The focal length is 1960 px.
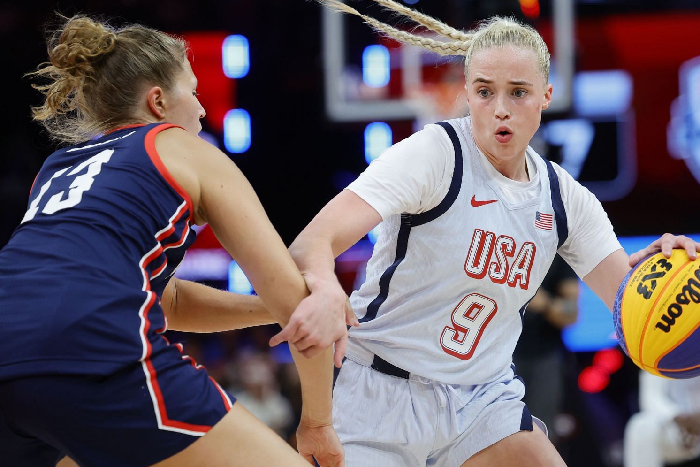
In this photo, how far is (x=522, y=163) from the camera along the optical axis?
5.83m

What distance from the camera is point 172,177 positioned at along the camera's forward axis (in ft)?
13.7

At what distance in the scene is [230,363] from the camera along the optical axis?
1904 cm

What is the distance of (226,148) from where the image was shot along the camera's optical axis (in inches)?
746

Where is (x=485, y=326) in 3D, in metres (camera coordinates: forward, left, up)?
(5.56, -0.38, -0.26)

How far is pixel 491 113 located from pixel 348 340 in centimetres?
80

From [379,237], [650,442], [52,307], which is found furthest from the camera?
[650,442]

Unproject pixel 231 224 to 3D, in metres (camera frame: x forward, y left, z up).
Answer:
(4.30, 0.26, 0.02)

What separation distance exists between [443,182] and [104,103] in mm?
1049

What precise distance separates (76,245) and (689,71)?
1542cm

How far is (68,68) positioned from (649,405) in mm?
7689

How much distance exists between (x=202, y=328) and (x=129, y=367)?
61.7 inches

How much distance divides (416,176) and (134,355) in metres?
1.50

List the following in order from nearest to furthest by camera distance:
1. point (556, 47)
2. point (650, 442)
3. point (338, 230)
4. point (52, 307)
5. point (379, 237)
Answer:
1. point (52, 307)
2. point (338, 230)
3. point (379, 237)
4. point (650, 442)
5. point (556, 47)

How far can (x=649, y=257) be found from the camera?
18.3 feet

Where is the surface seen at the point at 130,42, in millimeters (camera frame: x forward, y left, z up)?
(4785, 535, 466)

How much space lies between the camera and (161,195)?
13.6 feet

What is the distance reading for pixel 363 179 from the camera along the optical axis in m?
5.10

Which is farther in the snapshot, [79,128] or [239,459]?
[79,128]

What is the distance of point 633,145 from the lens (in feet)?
62.1

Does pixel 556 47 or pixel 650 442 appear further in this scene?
pixel 556 47

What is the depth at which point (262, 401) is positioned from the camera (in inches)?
696

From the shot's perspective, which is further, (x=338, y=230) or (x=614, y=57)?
(x=614, y=57)
